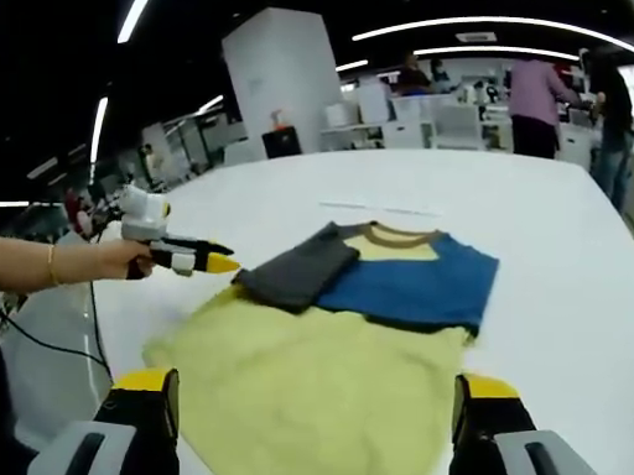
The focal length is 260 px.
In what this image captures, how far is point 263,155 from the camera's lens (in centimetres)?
304.0

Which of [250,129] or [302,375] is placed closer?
[302,375]

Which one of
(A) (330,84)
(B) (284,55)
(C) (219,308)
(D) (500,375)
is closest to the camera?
(D) (500,375)

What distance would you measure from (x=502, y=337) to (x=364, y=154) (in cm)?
99.3

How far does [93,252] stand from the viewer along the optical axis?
0.264 m

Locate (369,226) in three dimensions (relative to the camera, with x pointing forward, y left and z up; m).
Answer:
(0.470, -0.095, 0.019)

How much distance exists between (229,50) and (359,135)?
7.164ft

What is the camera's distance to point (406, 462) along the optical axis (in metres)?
0.131

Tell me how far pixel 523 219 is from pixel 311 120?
298.4cm

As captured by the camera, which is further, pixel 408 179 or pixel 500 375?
pixel 408 179

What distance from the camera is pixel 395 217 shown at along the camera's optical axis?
49.7 centimetres

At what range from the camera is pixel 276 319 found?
31.3 centimetres

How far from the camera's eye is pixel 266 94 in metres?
2.853

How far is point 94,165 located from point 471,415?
5.852 meters

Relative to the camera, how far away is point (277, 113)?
282.4cm

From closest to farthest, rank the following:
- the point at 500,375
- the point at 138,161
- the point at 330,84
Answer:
the point at 500,375
the point at 330,84
the point at 138,161

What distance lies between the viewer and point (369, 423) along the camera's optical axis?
0.558ft

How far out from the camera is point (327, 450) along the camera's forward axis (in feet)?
0.512

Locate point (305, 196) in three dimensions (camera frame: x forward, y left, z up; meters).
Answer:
(0.737, 0.033, 0.117)

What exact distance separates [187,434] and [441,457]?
0.758 ft

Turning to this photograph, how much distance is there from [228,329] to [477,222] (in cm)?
44.0

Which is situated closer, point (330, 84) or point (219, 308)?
point (219, 308)

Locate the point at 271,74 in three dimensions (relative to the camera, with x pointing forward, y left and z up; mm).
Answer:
(2696, 527, 1972)
